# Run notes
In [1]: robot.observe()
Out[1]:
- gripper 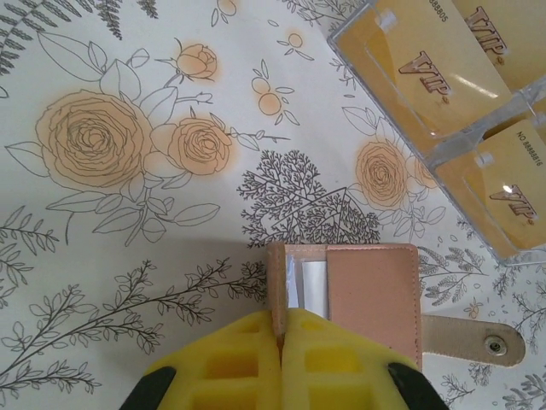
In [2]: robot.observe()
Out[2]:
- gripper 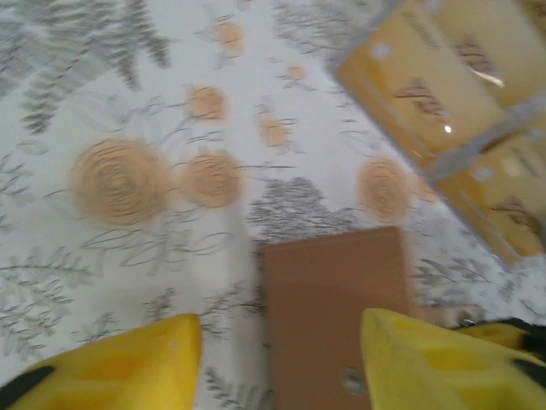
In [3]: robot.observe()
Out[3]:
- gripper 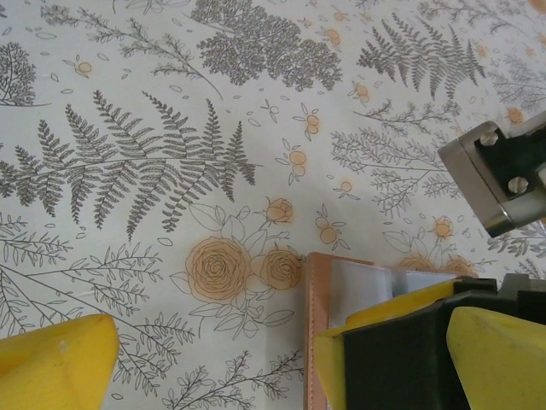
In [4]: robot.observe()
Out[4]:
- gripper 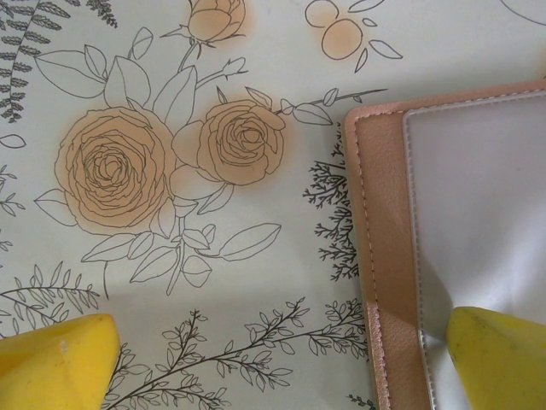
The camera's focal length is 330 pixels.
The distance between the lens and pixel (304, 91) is ten centimetres.
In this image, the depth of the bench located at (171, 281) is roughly ten centimetres.
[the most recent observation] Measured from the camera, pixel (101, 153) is eleven centimetres away.
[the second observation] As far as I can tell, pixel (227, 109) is seventeen centimetres from the camera.
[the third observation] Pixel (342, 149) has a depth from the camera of twenty-six centimetres.
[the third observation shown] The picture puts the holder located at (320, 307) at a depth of twenty-one centimetres.
